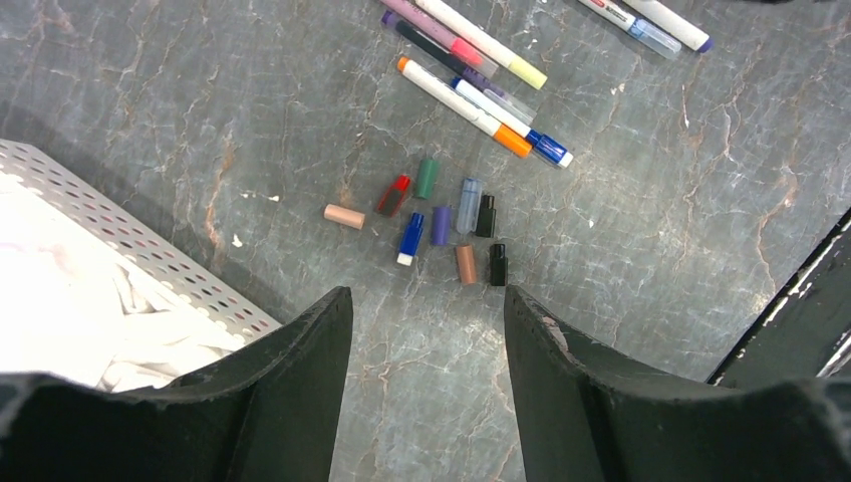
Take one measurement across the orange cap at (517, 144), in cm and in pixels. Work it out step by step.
Real size ~ 3.0 cm
Edges: (498, 130), (528, 153)
Size in the image = sqrt((528 - 498)**2 + (153 - 130)**2) = 38 px
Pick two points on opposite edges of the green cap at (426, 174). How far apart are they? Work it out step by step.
Real size ~ 3.2 cm
Edges: (421, 198), (431, 158)
Size in the image = sqrt((431 - 421)**2 + (198 - 158)**2) = 41 px
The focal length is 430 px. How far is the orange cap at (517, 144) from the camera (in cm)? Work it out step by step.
Distance from the camera = focal length * real size / size in the image = 430 * 3.0 / 38 = 33.9 cm
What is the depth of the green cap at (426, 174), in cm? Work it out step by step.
Distance from the camera = focal length * real size / size in the image = 430 * 3.2 / 41 = 33.6 cm
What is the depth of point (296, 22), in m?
0.339
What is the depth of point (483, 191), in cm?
35.0
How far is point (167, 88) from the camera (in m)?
0.343
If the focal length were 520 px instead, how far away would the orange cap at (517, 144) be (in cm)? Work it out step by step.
Distance from the camera = focal length * real size / size in the image = 520 * 3.0 / 38 = 41.1 cm
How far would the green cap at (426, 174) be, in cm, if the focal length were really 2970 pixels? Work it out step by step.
Distance from the camera = focal length * real size / size in the image = 2970 * 3.2 / 41 = 231.8 cm
